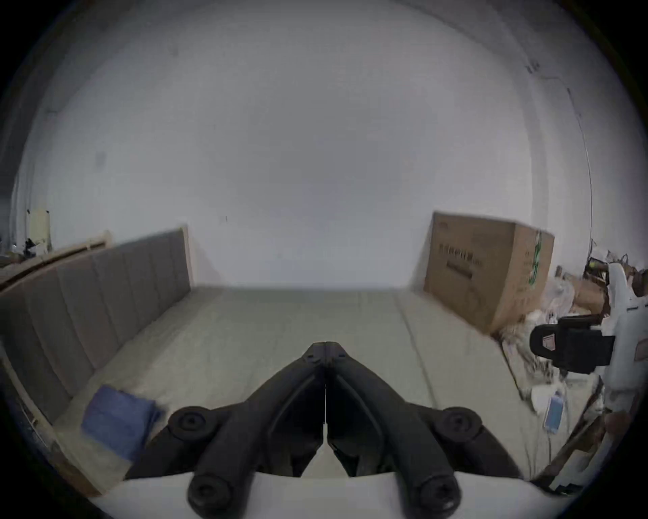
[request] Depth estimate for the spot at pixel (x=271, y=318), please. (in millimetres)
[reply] 765mm.
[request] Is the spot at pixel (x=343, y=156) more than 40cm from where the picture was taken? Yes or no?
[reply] Yes
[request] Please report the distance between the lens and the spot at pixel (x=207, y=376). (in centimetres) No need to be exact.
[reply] 41cm, roughly.
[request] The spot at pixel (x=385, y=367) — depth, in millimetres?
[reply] The spot at pixel (x=385, y=367) sits about 506mm away.
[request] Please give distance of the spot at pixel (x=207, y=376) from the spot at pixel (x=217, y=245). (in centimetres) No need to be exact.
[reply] Roughly 79cm in a straight line.
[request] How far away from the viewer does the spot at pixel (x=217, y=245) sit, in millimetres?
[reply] Approximately 1012mm.
